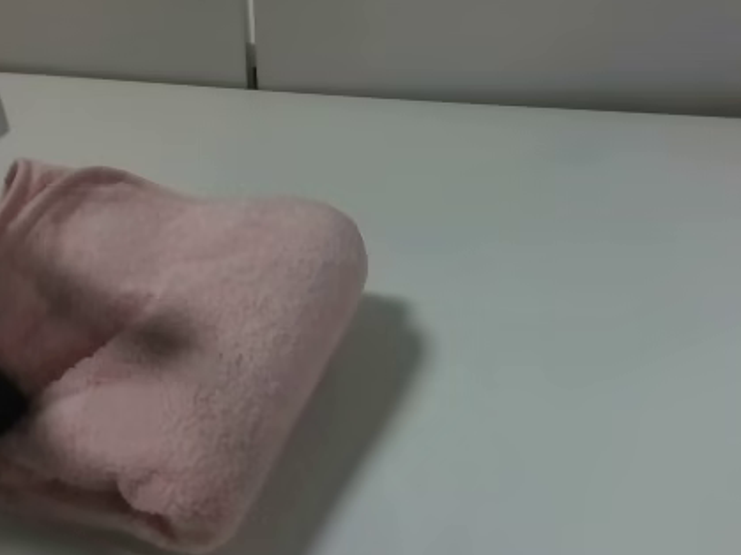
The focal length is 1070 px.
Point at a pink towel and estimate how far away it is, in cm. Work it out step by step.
Position in the image: (167, 324)
Edge pixels: (37, 512), (205, 199)
Apparent size = √((205 − 37)² + (512 − 199)²) = 355 px
Real size ≈ 15.4 cm
Depth = focal length × real size / apparent size = 1070 × 15.4 / 355 = 46.4 cm
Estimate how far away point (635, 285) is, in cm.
55.5
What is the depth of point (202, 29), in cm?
65.1
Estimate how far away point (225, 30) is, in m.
0.652
